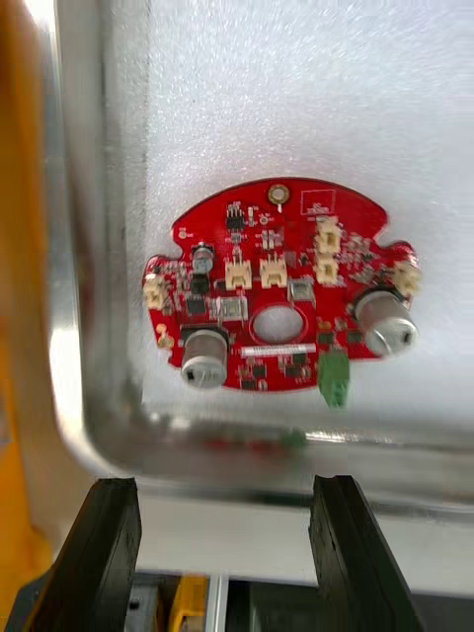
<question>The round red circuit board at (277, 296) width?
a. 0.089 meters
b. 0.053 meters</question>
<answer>a.</answer>
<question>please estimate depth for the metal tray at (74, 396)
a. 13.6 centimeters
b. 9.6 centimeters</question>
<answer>a.</answer>
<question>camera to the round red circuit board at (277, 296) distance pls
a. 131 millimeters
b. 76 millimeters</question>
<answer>a.</answer>
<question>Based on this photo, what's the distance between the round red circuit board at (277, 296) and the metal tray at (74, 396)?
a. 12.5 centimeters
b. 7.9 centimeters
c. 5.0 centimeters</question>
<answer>b.</answer>
